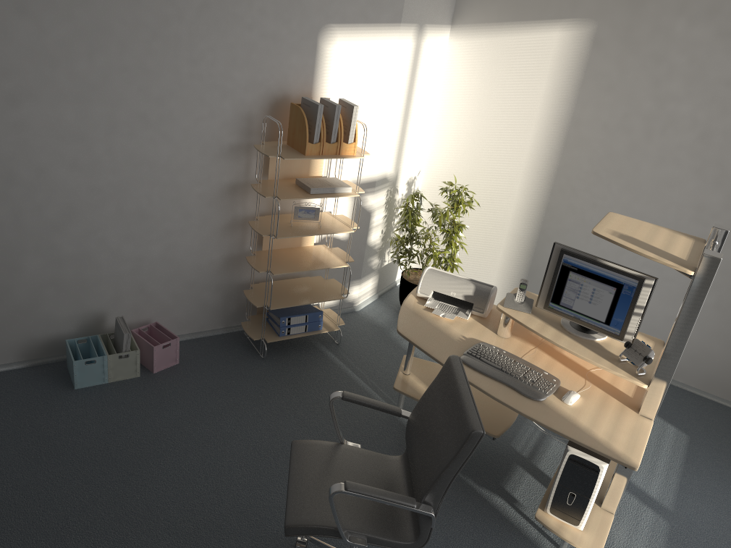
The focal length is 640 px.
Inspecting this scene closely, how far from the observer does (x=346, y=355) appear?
14.6 ft

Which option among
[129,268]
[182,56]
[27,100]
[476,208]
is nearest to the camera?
[27,100]

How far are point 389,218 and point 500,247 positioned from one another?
933 millimetres

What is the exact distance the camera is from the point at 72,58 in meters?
3.28

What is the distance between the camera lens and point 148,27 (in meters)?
3.40

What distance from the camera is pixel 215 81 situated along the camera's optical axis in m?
3.71

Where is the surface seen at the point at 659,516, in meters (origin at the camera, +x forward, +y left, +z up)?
(3.47, -1.59, -1.31)

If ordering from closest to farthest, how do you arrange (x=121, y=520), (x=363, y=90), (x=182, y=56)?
(x=121, y=520) → (x=182, y=56) → (x=363, y=90)

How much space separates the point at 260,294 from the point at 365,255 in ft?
3.23

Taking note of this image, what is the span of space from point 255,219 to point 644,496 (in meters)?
2.82

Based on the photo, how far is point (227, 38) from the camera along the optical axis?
3644 mm

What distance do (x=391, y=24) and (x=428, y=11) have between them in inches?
17.5

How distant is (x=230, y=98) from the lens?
150 inches

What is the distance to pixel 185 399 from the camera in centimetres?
379

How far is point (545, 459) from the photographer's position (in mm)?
3766

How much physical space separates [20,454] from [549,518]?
2.65 metres

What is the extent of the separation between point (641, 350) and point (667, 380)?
19cm

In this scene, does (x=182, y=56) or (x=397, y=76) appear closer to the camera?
(x=182, y=56)

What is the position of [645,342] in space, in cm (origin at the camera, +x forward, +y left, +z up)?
(335, -146, -35)

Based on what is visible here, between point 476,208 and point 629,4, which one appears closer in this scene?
point 629,4

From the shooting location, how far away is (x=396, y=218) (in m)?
5.16

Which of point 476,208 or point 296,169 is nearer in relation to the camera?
point 296,169

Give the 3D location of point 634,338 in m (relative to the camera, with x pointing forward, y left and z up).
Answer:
(3.17, -1.33, -0.32)
